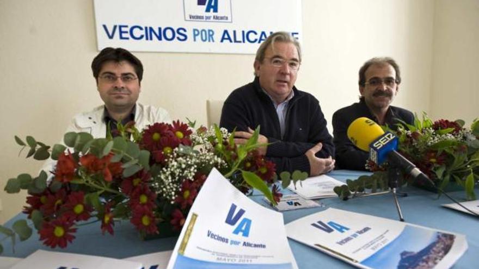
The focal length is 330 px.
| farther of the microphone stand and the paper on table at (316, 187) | The paper on table |
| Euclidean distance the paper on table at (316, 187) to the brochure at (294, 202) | 0.18 m |
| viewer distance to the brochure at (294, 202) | 0.82 m |
